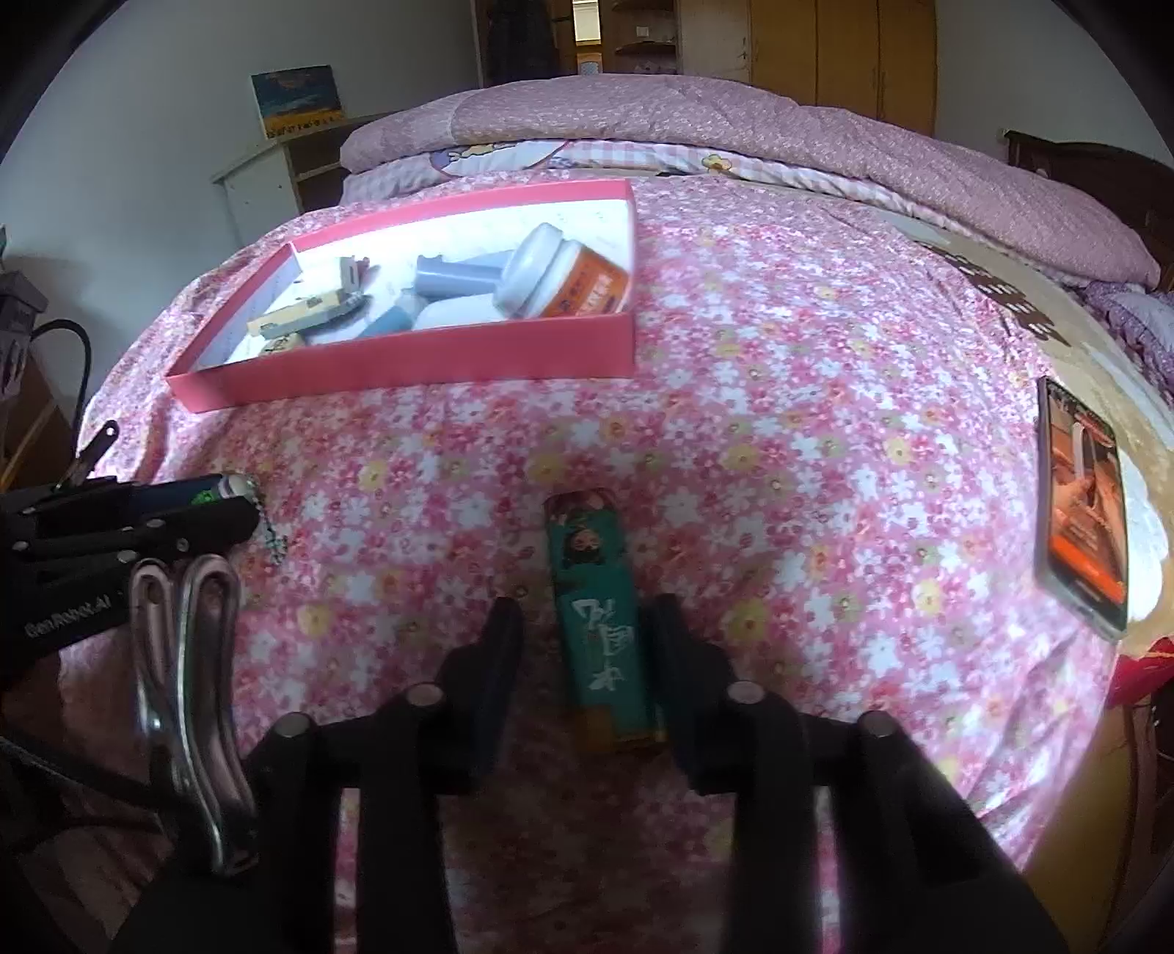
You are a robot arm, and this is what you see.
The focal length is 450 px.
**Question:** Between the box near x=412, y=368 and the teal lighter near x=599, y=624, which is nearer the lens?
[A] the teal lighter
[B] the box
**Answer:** [A] the teal lighter

